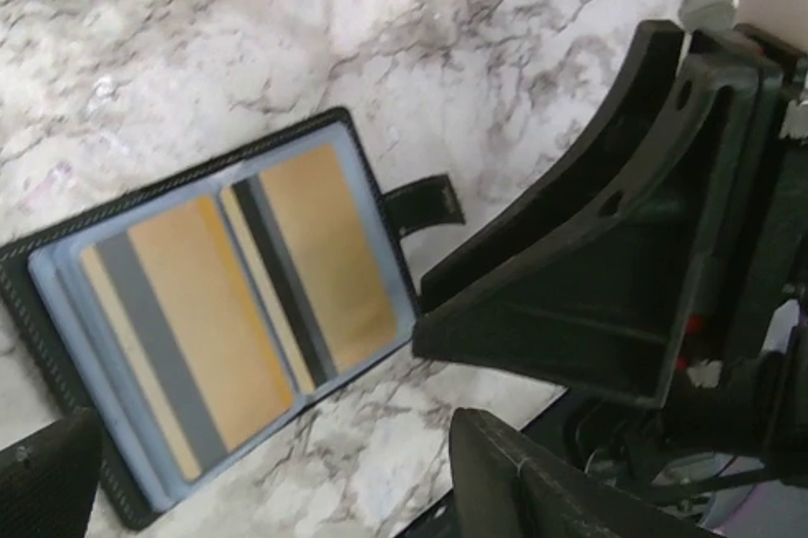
The z-distance from the camera to the card holder located at <212, 297> is 253 mm.
The left/right gap between the gripper fingers and the card holder located at <212, 297> measures 26 mm left.
